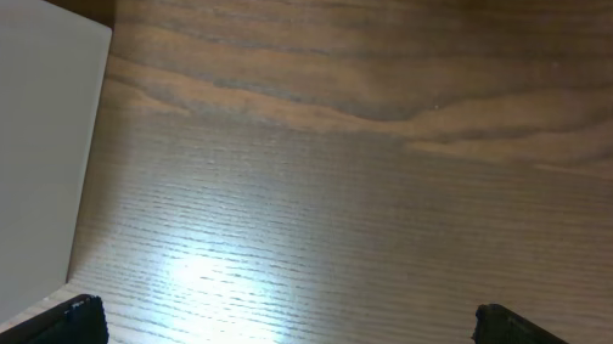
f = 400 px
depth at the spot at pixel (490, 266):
25.7 cm.
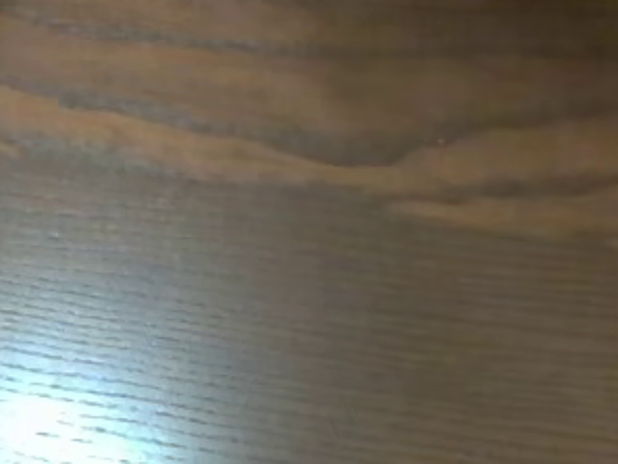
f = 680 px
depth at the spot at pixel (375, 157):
25.5 cm.
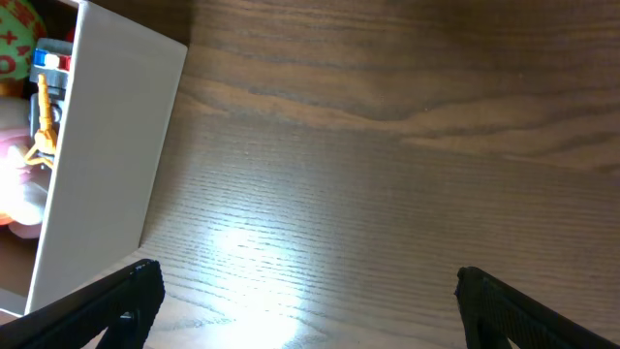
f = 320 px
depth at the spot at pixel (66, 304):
6.8 cm.
